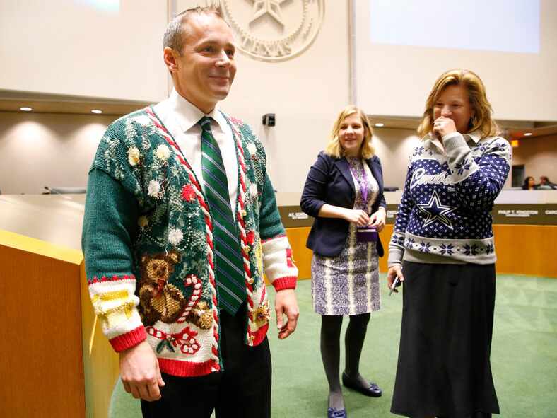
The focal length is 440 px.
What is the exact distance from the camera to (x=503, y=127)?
9.07 m

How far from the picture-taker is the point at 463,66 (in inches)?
312

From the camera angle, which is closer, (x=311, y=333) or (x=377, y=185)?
(x=377, y=185)

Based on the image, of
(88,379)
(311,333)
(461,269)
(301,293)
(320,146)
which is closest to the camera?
(88,379)

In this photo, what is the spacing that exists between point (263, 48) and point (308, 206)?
5.10 meters

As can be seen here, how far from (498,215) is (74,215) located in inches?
206

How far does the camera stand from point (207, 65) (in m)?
1.02

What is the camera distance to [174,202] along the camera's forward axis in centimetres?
96

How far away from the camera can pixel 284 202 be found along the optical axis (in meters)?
5.40

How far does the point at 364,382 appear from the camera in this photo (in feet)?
7.95

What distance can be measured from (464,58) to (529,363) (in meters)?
6.46

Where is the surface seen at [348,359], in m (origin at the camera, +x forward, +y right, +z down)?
(2.40, 0.39, 0.83)

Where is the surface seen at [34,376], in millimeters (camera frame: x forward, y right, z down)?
(1139, -637, 437)

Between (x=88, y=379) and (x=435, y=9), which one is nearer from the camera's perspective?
(x=88, y=379)

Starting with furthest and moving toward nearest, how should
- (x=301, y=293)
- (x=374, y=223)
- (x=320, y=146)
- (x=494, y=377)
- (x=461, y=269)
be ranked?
(x=320, y=146), (x=301, y=293), (x=494, y=377), (x=374, y=223), (x=461, y=269)

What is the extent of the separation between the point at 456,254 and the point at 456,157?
0.34m

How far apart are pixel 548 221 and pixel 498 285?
1.14 m

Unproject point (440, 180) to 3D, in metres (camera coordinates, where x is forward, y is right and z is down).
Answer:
(1.54, 0.57, -0.10)

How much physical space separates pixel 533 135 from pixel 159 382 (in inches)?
500

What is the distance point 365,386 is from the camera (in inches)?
94.7

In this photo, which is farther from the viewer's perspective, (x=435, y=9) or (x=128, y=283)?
(x=435, y=9)

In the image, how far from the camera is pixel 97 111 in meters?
7.07

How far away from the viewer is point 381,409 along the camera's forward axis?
2235 mm
